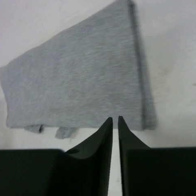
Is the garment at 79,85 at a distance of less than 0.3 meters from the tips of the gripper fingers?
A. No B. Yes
B
